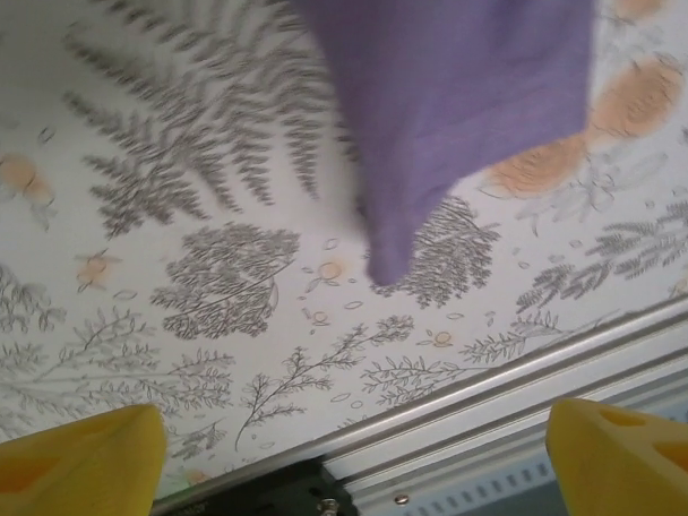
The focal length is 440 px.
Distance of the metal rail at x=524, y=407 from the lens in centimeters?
Roughly 26.1 cm.
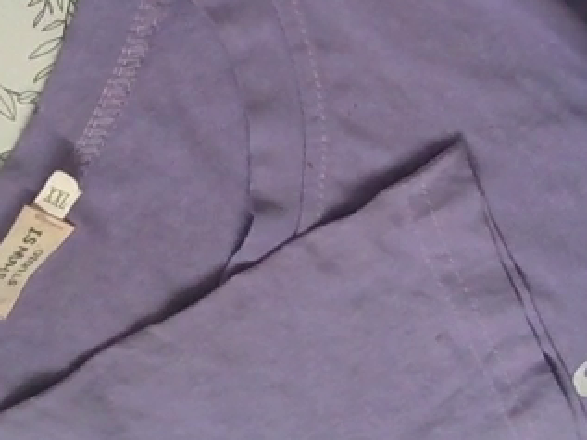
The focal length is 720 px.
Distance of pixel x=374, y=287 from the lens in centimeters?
Roughly 24.1 cm.
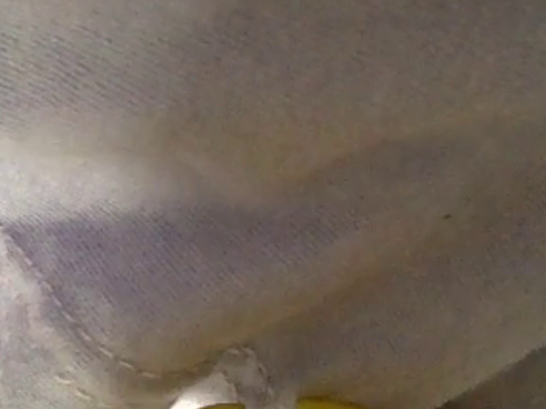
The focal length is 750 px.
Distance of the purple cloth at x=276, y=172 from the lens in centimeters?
Roughly 8.0 cm.
